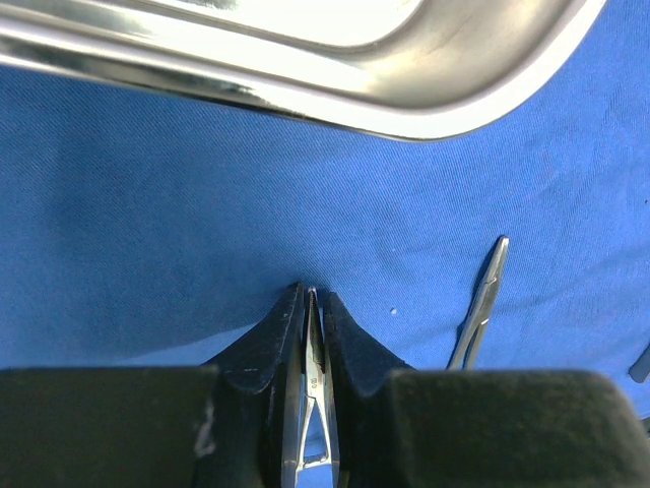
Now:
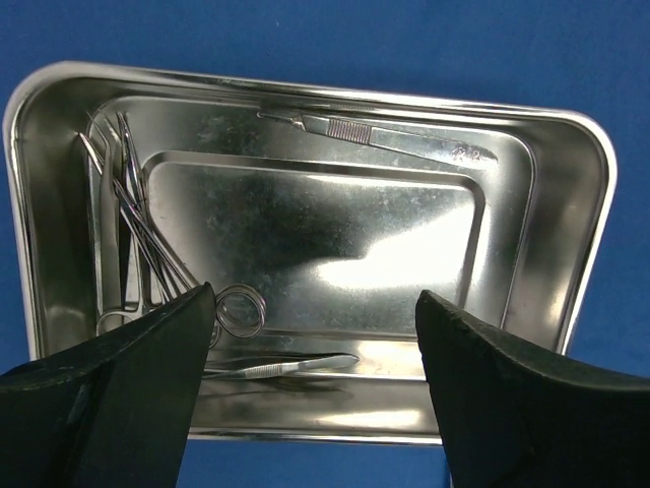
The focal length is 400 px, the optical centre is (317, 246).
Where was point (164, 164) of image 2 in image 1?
out of view
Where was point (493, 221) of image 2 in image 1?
out of view
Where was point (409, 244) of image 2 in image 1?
out of view
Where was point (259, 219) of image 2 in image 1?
out of view
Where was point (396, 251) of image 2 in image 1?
out of view
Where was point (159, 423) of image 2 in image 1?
on the gripper
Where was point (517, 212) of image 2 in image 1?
out of view
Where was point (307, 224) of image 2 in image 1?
out of view
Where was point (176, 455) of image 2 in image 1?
on the gripper
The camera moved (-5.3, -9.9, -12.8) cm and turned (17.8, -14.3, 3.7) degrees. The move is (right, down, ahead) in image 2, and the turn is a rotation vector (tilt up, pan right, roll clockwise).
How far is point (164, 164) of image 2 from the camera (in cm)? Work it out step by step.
Match in image 1: out of view, so can't triangulate
Depth ≈ 19.0 cm
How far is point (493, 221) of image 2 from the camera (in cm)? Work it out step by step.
Match in image 1: out of view, so can't triangulate
Depth ≈ 20.7 cm
